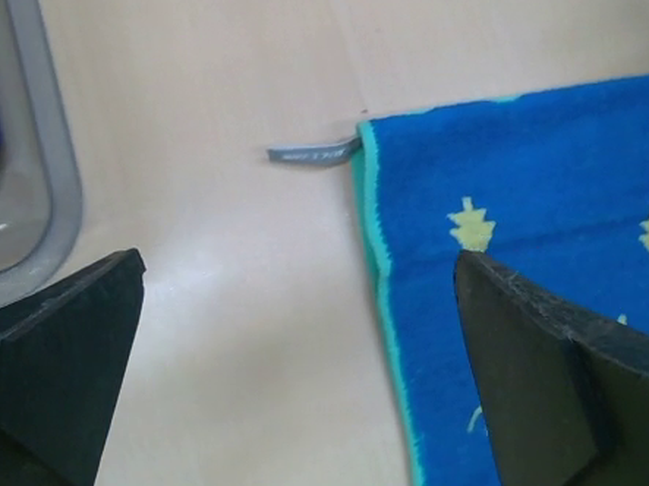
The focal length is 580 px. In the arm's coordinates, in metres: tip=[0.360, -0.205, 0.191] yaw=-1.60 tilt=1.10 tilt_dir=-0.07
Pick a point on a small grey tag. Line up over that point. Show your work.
Small grey tag: pixel (314, 152)
Where the gripper would land: (285, 291)
Gap right in the image ≈ 0.016 m
Gap up in the image ≈ 0.079 m
Image right, in the arm's axes = (cos(yaw), sin(yaw)) = (cos(-1.60), sin(-1.60)) = (-0.029, -1.000)
Image up, in the arm's axes = (-sin(yaw), cos(yaw)) = (1.000, -0.029)
Move = gap right * image right + gap up * image up = 0.016 * (-0.029, -1.000) + 0.079 * (1.000, -0.029) = (0.079, -0.018) m
Target = tip + move = (0.360, -0.205) + (0.079, -0.018) = (0.439, -0.223) m
Distance to move = sqrt(0.079^2 + (-0.018)^2) = 0.081 m
Lined up to begin with (within 0.02 m)? 0.081 >= 0.02, so no
